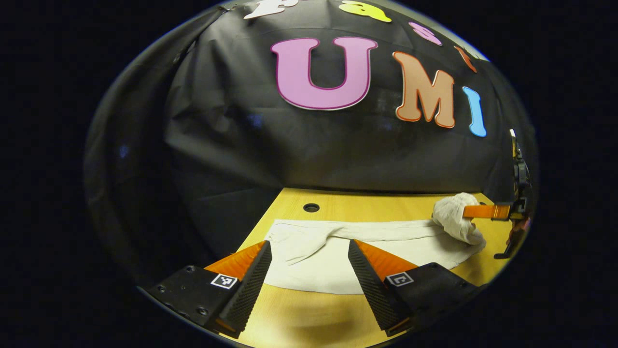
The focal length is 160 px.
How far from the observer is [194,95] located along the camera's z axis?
37.0cm

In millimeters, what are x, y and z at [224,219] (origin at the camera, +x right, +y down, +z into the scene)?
(-367, 206, 577)

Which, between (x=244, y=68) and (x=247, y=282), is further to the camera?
(x=244, y=68)

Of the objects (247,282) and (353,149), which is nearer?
(247,282)

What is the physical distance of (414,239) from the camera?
0.30 m

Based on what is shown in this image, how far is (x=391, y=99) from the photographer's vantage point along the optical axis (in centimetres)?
37.5

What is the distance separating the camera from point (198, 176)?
1.639 ft

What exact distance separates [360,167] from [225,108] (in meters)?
0.53

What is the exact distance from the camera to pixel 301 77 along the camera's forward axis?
37.4cm

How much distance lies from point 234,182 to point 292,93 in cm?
42.4

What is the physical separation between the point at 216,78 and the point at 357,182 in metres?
0.69

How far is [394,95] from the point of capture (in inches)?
14.43

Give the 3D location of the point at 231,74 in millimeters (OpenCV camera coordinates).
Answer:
(-270, -404, 366)

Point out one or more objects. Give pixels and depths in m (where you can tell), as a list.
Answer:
- bunched waistband (451,217)
- black cloth wall (313,150): 0.505 m
- yellow wooden table (299,318)

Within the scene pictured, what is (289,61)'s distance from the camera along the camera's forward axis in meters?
0.35

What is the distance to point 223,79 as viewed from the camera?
37.0cm

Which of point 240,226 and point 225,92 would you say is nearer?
point 225,92

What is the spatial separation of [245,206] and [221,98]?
480 millimetres
